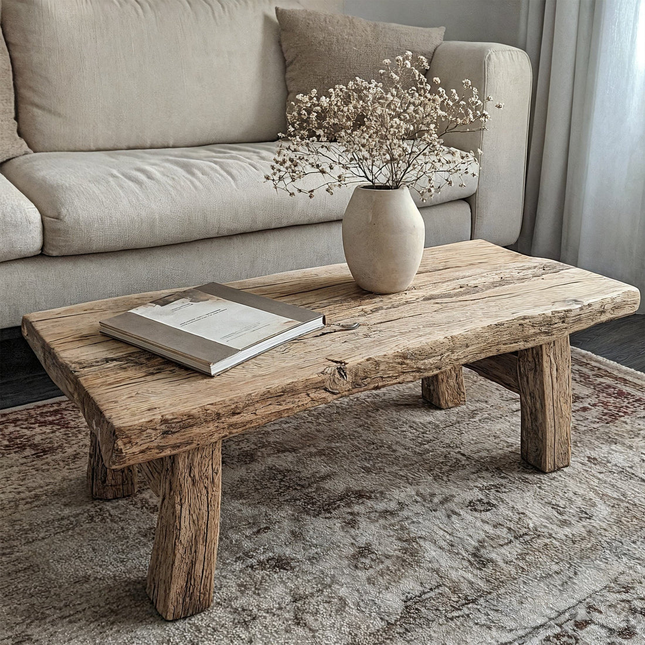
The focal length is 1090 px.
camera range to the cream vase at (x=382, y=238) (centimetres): 202
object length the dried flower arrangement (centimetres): 43
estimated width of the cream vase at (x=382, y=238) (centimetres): 15
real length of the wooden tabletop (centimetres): 98
